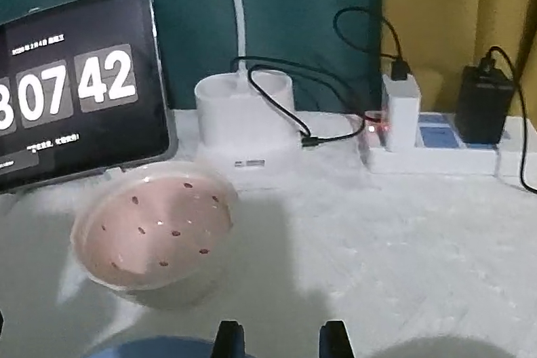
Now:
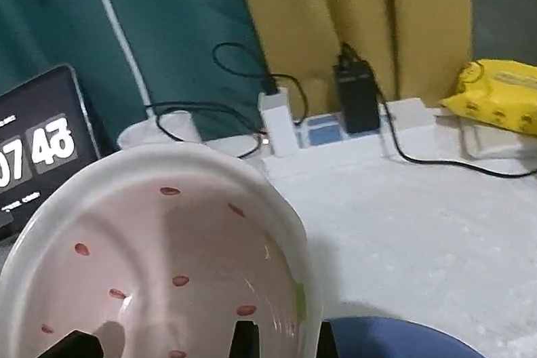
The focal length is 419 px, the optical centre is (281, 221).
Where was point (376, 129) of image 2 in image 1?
[494, 145]
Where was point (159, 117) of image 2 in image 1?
[251, 73]
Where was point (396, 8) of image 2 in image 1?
out of view
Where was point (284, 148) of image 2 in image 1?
[399, 141]
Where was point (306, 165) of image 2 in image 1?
[414, 166]
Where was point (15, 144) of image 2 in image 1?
[58, 71]
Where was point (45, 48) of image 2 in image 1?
out of view
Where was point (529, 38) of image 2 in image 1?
out of view
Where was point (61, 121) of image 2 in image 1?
[123, 52]
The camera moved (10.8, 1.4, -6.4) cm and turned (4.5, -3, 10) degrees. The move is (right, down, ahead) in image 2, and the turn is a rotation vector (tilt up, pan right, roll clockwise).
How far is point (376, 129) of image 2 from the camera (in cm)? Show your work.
Same point in image 1: (494, 145)
Lens distortion: too large to triangulate
Estimated depth ≈ 41.7 cm
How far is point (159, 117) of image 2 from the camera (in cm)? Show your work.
Same point in image 1: (251, 73)
Lens distortion: too large to triangulate
Estimated depth ≈ 45.2 cm
